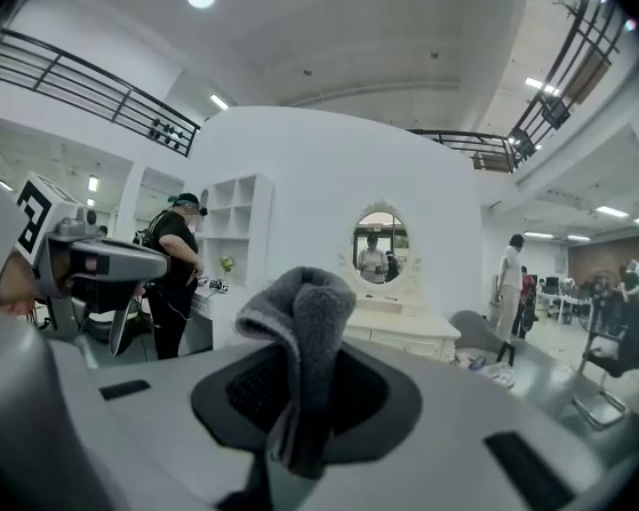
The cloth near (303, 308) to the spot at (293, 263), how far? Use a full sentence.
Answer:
The estimated distance from the spot at (293, 263) to the cloth near (303, 308) is 58.8 in.
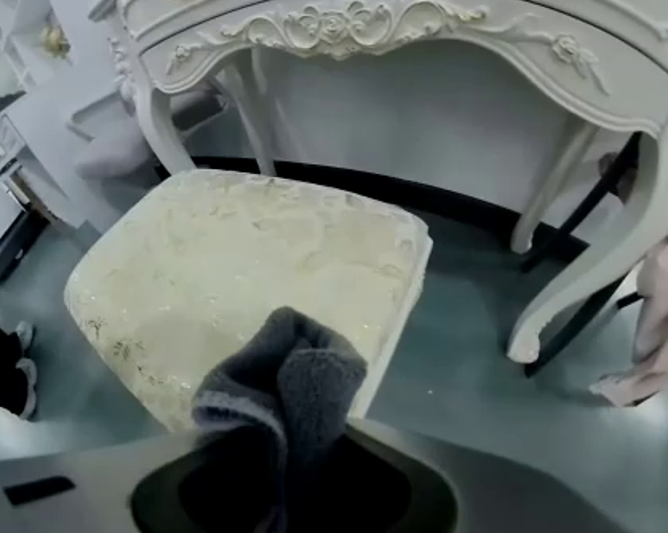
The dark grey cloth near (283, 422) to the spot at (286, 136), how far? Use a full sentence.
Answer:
The estimated distance from the spot at (286, 136) to the dark grey cloth near (283, 422) is 37.5 in.
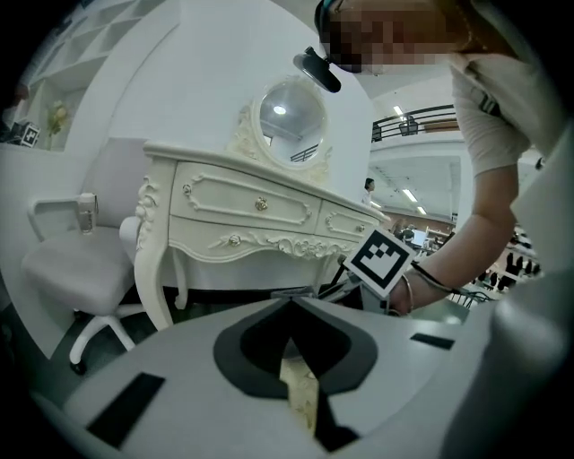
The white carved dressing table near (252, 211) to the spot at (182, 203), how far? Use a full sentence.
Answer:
The estimated distance from the spot at (182, 203) to the white carved dressing table near (252, 211) is 6.1 in.
